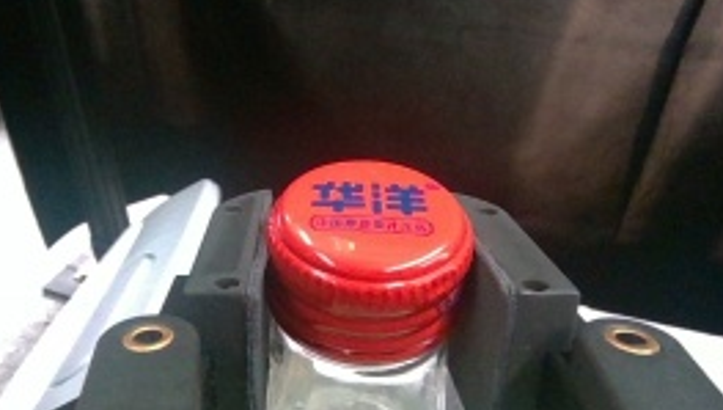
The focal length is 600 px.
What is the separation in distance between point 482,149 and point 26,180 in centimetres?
102.4

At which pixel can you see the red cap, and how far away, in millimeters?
[372,235], 89 millimeters

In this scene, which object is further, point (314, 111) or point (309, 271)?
point (314, 111)

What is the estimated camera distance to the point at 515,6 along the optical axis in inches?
41.97

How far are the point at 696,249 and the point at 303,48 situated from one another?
0.85 meters

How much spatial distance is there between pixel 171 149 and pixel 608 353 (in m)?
1.49

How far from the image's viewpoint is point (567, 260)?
1290 mm

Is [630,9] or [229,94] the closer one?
[630,9]

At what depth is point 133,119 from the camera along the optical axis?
141.8cm

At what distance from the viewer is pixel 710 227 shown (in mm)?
1167

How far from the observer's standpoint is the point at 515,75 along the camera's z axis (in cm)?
112.3

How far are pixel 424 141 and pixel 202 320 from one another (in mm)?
1180

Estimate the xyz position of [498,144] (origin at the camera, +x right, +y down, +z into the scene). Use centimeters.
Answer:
(26.3, -11.7, 119.8)

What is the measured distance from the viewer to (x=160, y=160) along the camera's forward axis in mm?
1492

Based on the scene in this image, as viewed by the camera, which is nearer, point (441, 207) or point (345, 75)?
point (441, 207)

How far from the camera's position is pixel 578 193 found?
120.4 centimetres

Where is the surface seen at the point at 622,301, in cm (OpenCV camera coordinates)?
(54.5, 20.4, 131.0)

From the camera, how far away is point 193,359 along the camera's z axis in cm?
6.6
